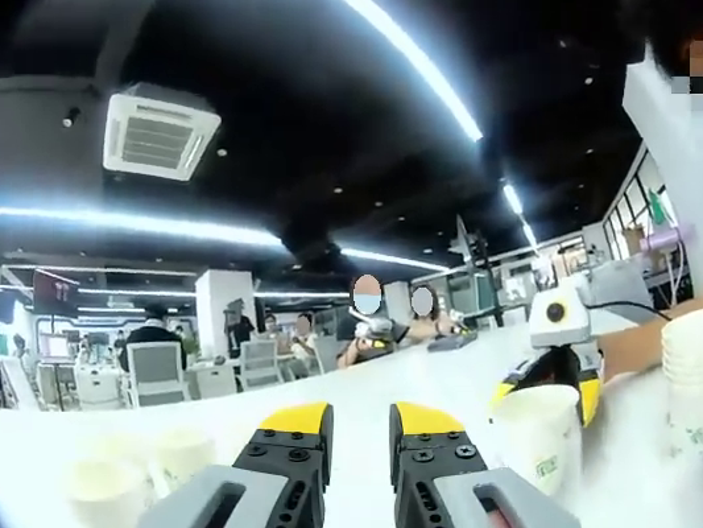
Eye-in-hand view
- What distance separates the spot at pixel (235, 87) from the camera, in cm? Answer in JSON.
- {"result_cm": 173.0}
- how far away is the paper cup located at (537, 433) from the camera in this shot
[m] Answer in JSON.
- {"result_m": 0.130}
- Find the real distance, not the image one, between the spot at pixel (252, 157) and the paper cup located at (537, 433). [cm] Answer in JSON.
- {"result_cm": 293.1}
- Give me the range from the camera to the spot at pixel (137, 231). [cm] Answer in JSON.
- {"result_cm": 342.4}
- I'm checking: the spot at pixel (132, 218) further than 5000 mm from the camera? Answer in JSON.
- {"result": false}
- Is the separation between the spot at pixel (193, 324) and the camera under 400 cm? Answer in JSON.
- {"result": false}
